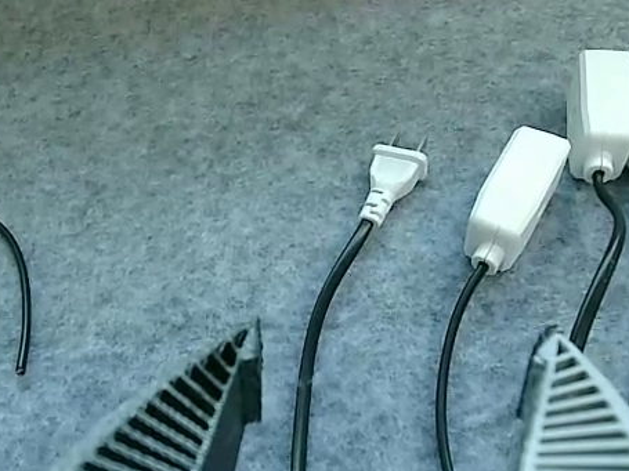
Out of the point at (x=235, y=69) and the point at (x=338, y=352), which one is the farther away?

In this photo, of the point at (x=235, y=69) and the point at (x=338, y=352), the more distant one is the point at (x=235, y=69).

Out of the point at (x=288, y=131) and the point at (x=15, y=398), which one is the farther away?

In this photo, of the point at (x=288, y=131) and the point at (x=15, y=398), the more distant one is the point at (x=288, y=131).

What's the z-distance of the point at (x=592, y=336) from the camera?

Seen from the camera, the point at (x=592, y=336) lies at a depth of 0.212 m.

Say whether the point at (x=463, y=388) is located less than 0.1 m from the camera that shot this. Reply YES or NO.

NO

What depth does the camera see the point at (x=255, y=448) at?

Relative to the camera, the point at (x=255, y=448) sits at a depth of 0.200 m.

